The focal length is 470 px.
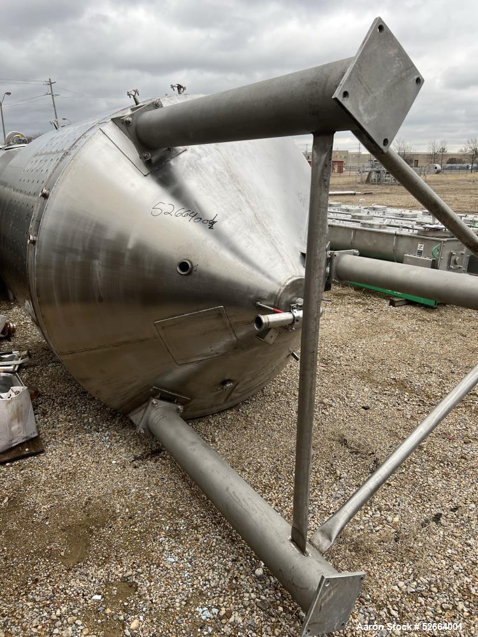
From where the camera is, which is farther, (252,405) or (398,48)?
(252,405)

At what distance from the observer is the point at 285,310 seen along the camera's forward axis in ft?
8.17

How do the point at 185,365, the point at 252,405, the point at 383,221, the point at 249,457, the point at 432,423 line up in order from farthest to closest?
the point at 383,221 → the point at 252,405 → the point at 249,457 → the point at 185,365 → the point at 432,423

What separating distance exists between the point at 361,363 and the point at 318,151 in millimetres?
3934

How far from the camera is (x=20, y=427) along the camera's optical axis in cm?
358

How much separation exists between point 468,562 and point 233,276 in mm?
2111

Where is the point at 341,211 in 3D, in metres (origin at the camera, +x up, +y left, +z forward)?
(2.49, -2.38, 10.80)

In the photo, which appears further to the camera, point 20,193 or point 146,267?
point 20,193

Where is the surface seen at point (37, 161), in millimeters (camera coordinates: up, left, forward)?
(1215, 1560, 3605)

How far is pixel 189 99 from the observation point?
3.04 metres

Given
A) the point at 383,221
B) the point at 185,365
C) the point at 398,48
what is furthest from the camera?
the point at 383,221

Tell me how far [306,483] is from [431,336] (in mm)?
4767

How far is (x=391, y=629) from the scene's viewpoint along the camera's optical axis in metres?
2.28

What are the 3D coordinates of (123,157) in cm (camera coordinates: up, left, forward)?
(94, 67, 272)

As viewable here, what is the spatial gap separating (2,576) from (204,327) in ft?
5.69

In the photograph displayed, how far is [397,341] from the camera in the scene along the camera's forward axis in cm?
599

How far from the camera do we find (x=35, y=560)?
2619 mm

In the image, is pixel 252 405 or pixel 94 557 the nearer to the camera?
pixel 94 557

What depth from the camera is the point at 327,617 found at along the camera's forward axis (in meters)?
1.99

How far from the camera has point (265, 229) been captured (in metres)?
2.67

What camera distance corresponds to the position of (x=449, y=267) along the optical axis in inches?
290

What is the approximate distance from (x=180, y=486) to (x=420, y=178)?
2.43m

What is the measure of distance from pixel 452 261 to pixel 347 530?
566 centimetres
